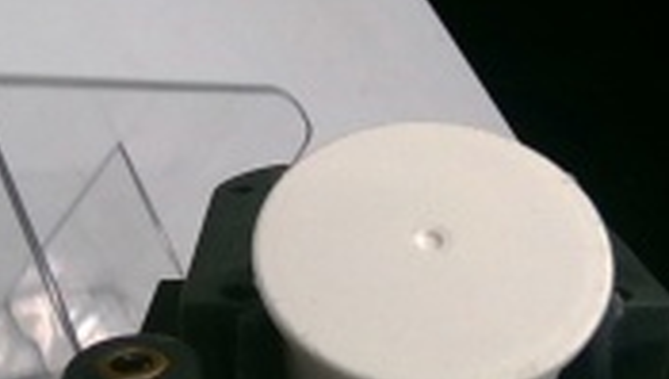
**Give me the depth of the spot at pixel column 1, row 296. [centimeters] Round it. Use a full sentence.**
From the lens, the spot at pixel column 1, row 296 is about 24 centimeters away.

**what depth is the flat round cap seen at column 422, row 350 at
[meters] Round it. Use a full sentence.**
From the lens, the flat round cap seen at column 422, row 350 is about 0.07 meters away.

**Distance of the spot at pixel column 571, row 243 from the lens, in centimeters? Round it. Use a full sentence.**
From the viewpoint of this photo, the spot at pixel column 571, row 243 is 8 centimeters away.

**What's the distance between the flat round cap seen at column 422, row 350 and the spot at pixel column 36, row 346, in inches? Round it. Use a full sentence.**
In the real scene, the flat round cap seen at column 422, row 350 and the spot at pixel column 36, row 346 are separated by 8 inches, point to point.

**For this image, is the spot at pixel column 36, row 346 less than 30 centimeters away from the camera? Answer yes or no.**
Yes.

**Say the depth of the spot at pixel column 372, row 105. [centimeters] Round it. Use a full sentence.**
The distance from the camera to the spot at pixel column 372, row 105 is 45 centimeters.

